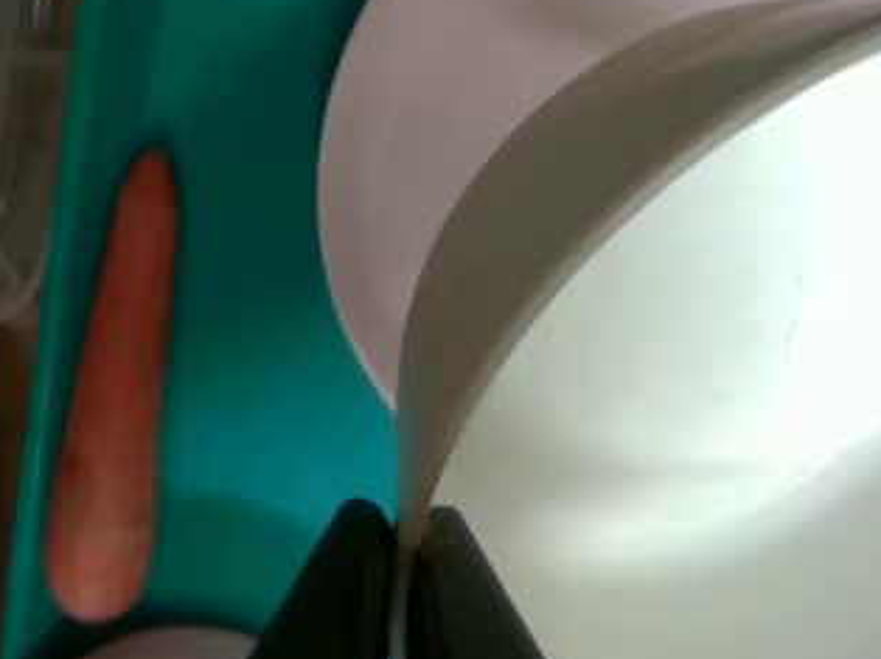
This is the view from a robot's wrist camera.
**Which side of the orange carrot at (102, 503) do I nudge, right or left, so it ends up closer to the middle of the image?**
left

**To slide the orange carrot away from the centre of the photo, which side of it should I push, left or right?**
right

